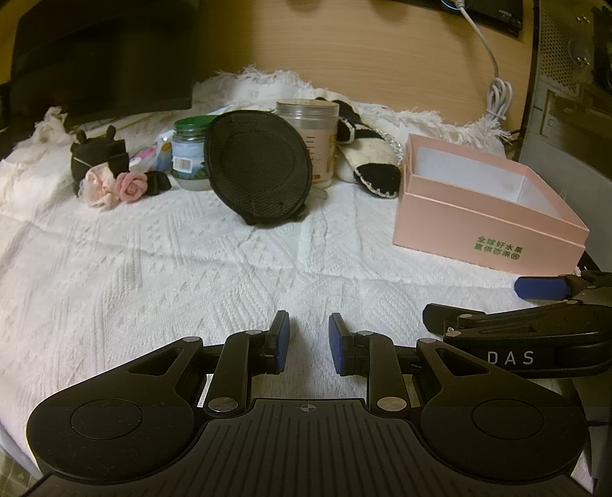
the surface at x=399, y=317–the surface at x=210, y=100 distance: 45 centimetres.
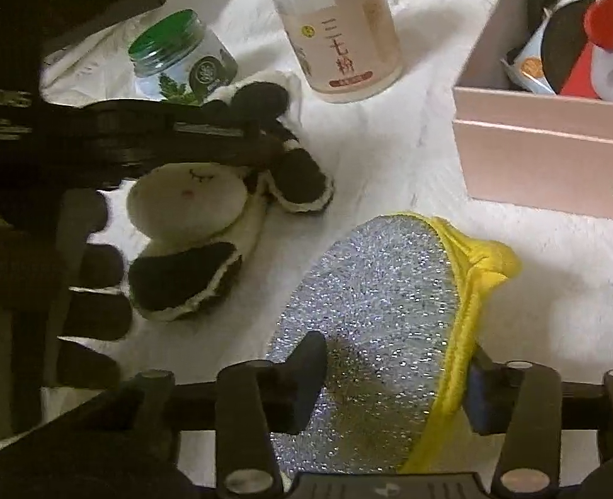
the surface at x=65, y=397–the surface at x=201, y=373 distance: 10 centimetres.
